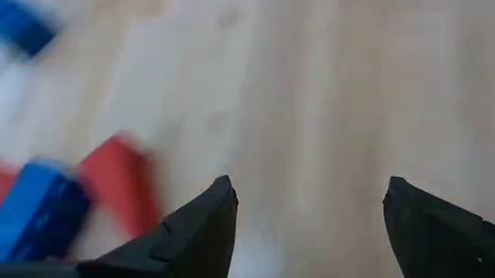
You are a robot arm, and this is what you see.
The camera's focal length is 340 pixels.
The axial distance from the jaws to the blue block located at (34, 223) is 1.2 inches.
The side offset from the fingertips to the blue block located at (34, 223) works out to 4.7 inches left.
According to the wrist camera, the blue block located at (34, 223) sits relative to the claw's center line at 1.3 inches down.
